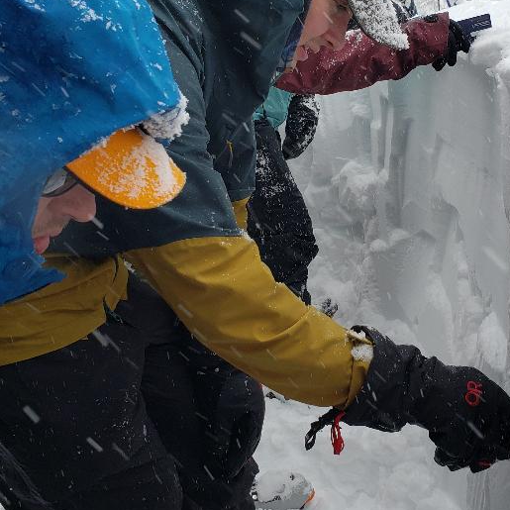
> What's the as-the-crow-flies distance from the yellow jacket sleeve seen at (255, 318) to the teal green jacket seen at (225, 13)?
(A) 0.31 m (B) 0.44 m
(B) 0.44 m
> Find the distance between the yellow jacket sleeve seen at (255, 318) and the camera.
(A) 2.41 m (B) 1.15 m (C) 1.66 m (D) 0.79 m
(B) 1.15 m
